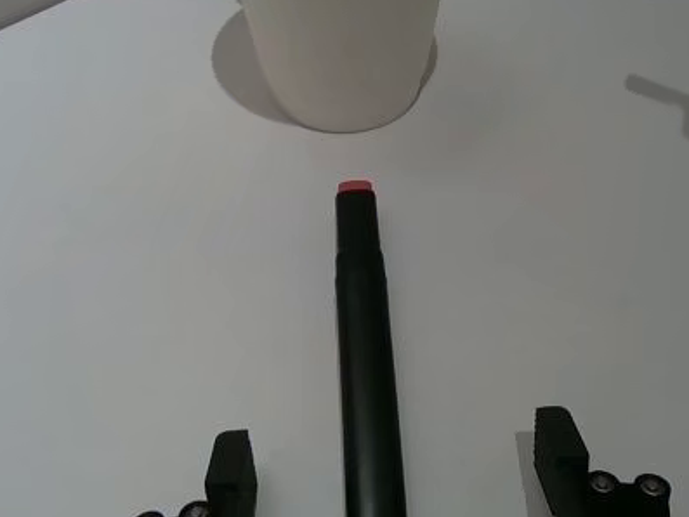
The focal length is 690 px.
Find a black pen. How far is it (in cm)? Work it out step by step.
Pixel: (370, 384)
Edges: (341, 385), (394, 383)
Size in the image = √((394 − 341)² + (385 − 383)²) = 53 px
Physical size ≈ 1.5 cm
Depth = focal length × physical size / size in the image = 690 × 1.5 / 53 = 19.5 cm
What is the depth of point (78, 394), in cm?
19.8
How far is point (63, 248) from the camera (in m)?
0.227
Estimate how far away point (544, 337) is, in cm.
21.2
